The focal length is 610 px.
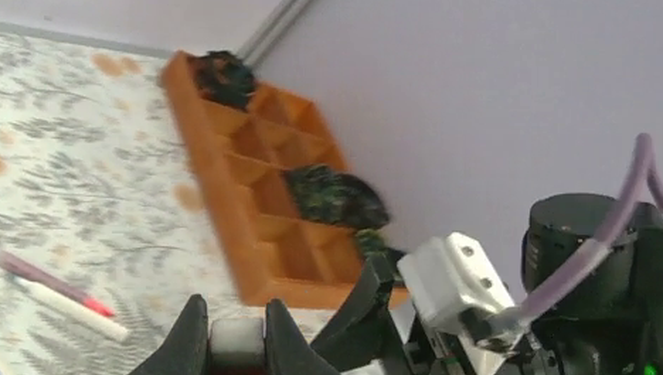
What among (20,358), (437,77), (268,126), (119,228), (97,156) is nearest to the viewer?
(20,358)

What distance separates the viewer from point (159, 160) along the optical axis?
2.201 feet

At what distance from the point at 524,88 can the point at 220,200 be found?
0.41m

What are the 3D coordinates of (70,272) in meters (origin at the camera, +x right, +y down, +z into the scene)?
(-0.221, 0.071, 0.487)

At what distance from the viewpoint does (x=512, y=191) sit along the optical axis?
0.82 m

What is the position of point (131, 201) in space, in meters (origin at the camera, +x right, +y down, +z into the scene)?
(-0.203, 0.014, 0.595)

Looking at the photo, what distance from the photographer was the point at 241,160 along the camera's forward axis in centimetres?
71.1

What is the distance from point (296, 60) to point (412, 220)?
1.014 ft

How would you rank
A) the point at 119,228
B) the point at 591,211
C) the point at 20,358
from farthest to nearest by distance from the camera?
the point at 119,228
the point at 20,358
the point at 591,211

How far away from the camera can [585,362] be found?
0.36 m

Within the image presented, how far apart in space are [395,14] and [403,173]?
22.1 cm

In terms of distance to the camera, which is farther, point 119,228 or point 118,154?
point 118,154

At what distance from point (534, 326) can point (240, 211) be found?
14.04 inches

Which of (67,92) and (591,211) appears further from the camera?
(67,92)

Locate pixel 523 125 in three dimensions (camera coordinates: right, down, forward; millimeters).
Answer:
(237, -77, 810)

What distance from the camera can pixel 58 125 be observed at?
1.942ft

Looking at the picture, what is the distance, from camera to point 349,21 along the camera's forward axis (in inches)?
36.26

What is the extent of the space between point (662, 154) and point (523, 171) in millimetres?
149

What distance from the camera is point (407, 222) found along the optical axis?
35.06 inches

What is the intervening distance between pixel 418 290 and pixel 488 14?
0.61 metres

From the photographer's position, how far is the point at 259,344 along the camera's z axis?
0.12 m

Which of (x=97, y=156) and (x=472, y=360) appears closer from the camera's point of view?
(x=472, y=360)

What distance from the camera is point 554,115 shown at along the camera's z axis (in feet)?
2.60
